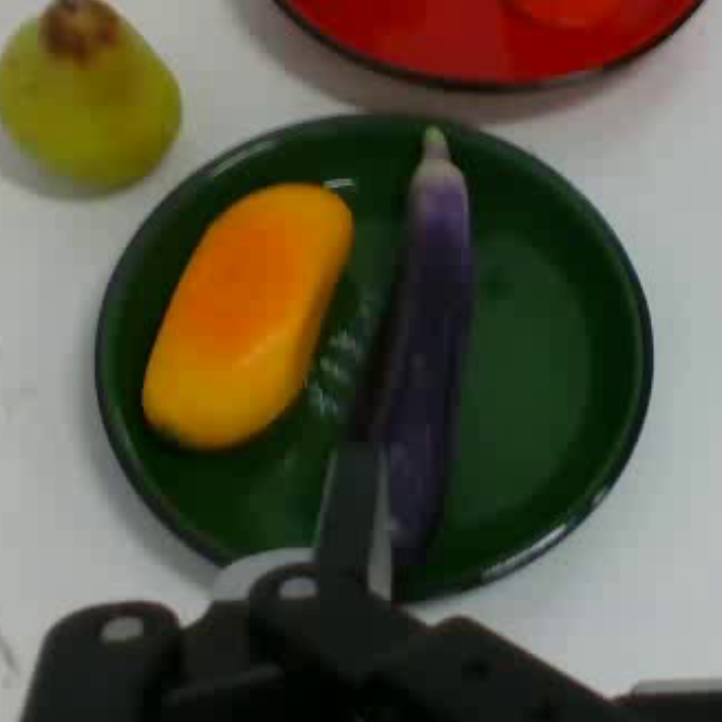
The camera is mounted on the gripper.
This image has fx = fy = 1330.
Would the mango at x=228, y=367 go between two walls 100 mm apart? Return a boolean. True
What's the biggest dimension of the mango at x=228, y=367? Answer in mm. 116 mm
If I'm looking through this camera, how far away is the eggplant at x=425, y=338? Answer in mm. 522 mm
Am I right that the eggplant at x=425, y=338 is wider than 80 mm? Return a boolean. False
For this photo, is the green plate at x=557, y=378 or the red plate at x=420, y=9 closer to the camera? The green plate
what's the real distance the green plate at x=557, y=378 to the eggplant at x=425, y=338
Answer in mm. 66 mm
